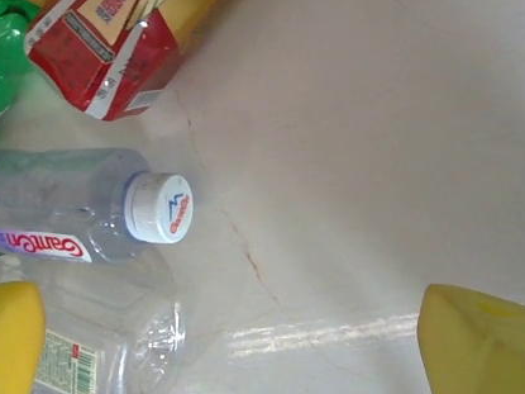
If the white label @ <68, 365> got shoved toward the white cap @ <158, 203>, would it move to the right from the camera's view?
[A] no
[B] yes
[B]
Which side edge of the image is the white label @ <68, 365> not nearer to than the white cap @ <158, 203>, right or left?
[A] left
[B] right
[B]
